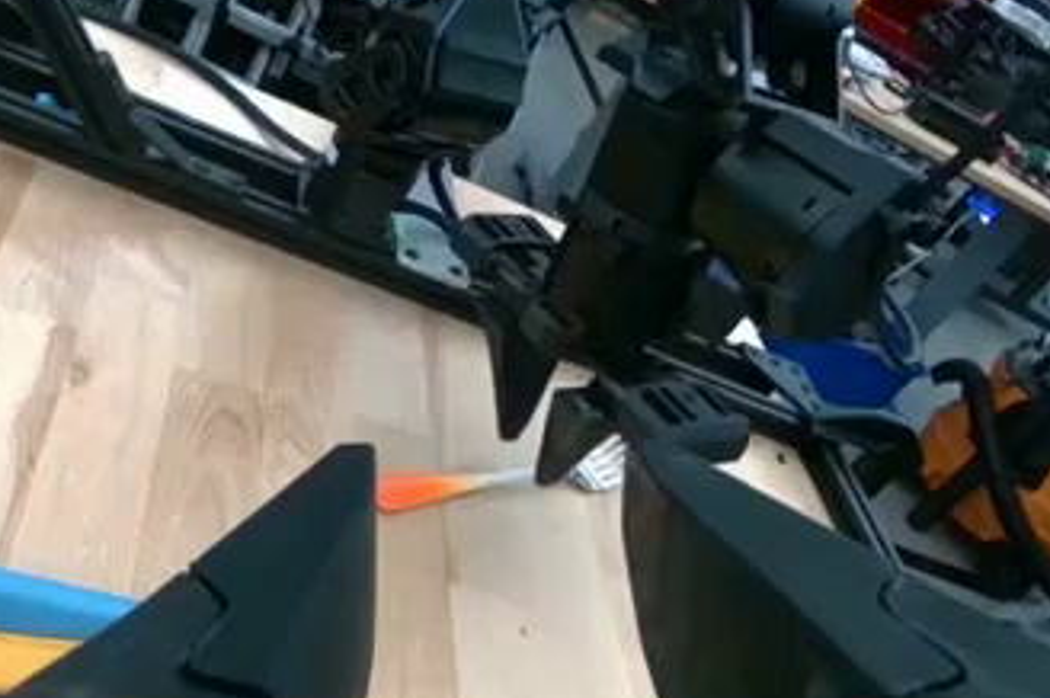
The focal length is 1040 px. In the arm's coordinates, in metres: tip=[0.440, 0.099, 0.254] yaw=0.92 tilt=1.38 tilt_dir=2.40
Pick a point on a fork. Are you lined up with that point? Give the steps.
Fork: at (472, 485)
Going straight down, the gripper lands: below the picture
Error right in the picture: about 0.145 m
Error up in the picture: about 0.309 m
Picture right, in the arm's axes = (cos(yaw), sin(yaw)) = (cos(0.92), sin(0.92)) = (0.606, 0.796)
Picture up, in the arm's axes = (-sin(yaw), cos(yaw)) = (-0.796, 0.606)
Move = error right * picture right + error up * picture up = 0.145 * (0.606, 0.796) + 0.309 * (-0.796, 0.606) = (-0.158, 0.303) m
New position = tip + move = (0.440, 0.099) + (-0.158, 0.303) = (0.282, 0.402) m
Length of the move = sqrt((-0.158)^2 + 0.303^2) = 0.342 m
Lined up (within 0.02 m)? 0.342 >= 0.02, so no
